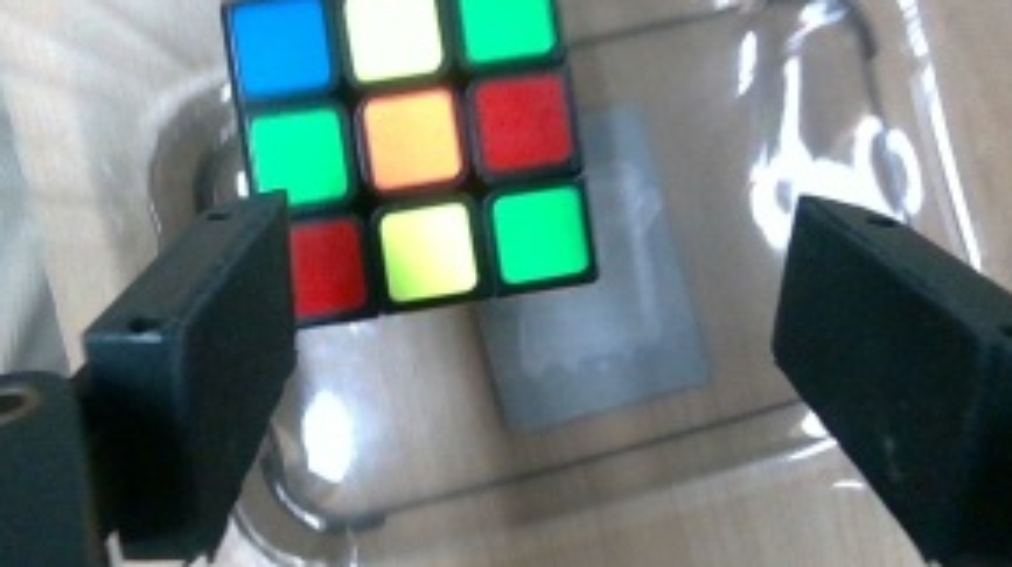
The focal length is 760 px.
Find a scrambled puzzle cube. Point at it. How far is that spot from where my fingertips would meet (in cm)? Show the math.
Where the fingertips would meet: at (521, 253), depth ≈ 11.2 cm
Scrambled puzzle cube: at (411, 141), depth ≈ 12.6 cm
Ahead = object depth - fingertip depth = 12.6 - 11.2 = 1.4 cm
Right of the fingertips ≈ -1.7 cm
Down from the fingertips ≈ -1.8 cm
Distance = √(ahead² + right² + down²) = √(1.4² + (-1.7)² + (-1.8)²) = 2.8 cm
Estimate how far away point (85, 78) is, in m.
0.18
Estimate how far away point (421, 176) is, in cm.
12.6
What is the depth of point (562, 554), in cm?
18.8
